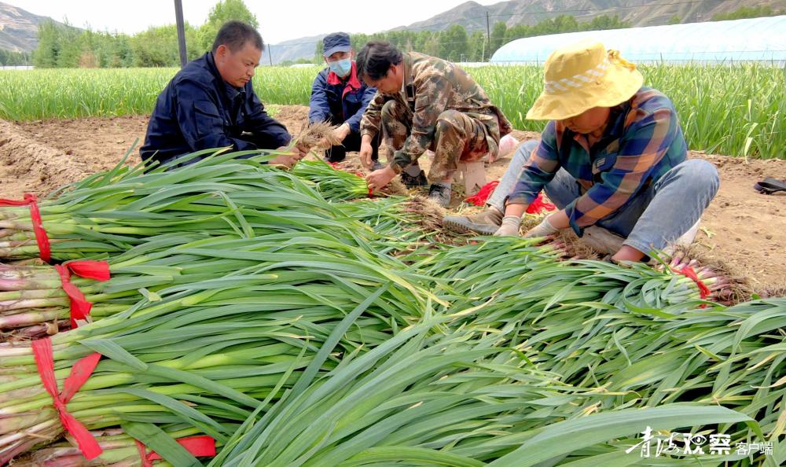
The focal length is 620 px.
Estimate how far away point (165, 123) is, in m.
2.520
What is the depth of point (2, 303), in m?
1.239
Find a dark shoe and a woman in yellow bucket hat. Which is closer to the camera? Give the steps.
Dark shoe: pixel (475, 222), depth ≈ 218.3 cm
Woman in yellow bucket hat: pixel (601, 159), depth ≈ 196.4 cm
Comparison: 196.4 < 218.3
Closer to the camera: woman in yellow bucket hat
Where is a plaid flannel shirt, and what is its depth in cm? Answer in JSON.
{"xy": [607, 158], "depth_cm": 194.1}
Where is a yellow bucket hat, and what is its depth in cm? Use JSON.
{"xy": [584, 81], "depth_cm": 177.6}
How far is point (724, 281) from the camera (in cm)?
170.1
